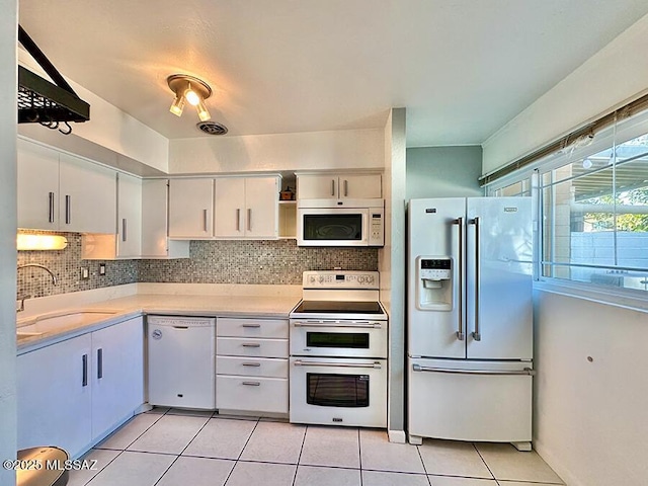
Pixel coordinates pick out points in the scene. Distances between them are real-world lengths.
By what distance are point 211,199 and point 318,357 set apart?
175 centimetres

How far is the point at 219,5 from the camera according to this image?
124 cm

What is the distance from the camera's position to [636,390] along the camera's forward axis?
53.5 inches

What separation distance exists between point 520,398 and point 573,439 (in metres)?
0.34

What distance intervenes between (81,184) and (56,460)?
2.16 meters

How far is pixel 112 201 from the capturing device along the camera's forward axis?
8.33 ft

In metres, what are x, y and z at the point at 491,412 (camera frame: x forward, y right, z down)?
(2.03, 1.16, 1.17)

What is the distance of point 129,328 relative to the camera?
2.29 meters

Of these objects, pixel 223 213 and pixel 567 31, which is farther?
pixel 223 213

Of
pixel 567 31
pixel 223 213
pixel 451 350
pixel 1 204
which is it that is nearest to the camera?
pixel 1 204

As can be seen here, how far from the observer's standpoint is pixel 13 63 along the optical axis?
570 mm

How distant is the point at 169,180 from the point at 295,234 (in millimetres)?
1326

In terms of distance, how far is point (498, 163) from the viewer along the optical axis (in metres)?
2.57

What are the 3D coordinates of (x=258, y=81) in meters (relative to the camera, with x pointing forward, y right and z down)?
(1.80, -0.40, -0.99)

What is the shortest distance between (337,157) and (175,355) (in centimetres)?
215

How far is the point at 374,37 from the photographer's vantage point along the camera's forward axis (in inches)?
56.4

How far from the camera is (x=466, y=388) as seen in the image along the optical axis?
6.73 feet

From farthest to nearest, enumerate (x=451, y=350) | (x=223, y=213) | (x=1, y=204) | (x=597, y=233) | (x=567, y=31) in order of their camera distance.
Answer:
1. (x=223, y=213)
2. (x=451, y=350)
3. (x=597, y=233)
4. (x=567, y=31)
5. (x=1, y=204)

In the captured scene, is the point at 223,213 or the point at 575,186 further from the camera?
the point at 223,213

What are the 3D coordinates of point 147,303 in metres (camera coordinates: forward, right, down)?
(2.63, -1.58, 0.54)

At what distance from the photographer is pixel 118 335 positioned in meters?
2.19

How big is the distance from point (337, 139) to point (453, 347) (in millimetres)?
1887

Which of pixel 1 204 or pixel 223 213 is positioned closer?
pixel 1 204
